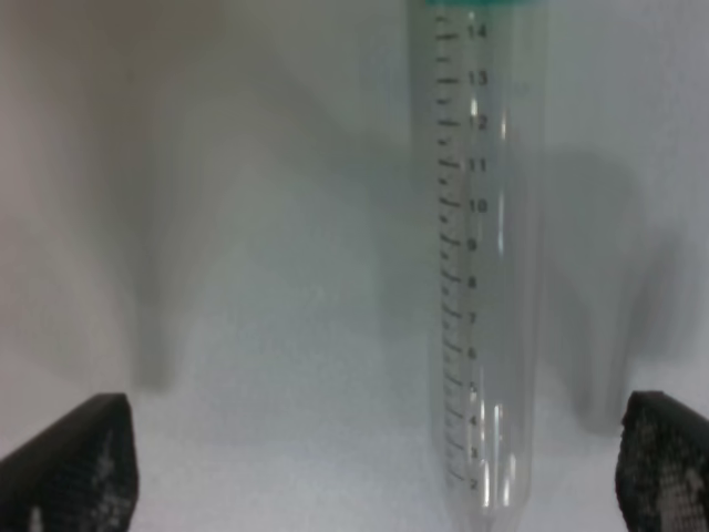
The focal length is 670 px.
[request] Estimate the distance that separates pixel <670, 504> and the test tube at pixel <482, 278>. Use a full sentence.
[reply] From pixel <670, 504> to the test tube at pixel <482, 278> it is 48mm.
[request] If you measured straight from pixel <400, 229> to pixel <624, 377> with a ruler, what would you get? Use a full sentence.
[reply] The Euclidean distance from pixel <400, 229> to pixel <624, 377> measures 51mm.
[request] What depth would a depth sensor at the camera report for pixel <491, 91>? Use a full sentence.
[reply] From the viewpoint of this photo, pixel <491, 91> is 119mm away.
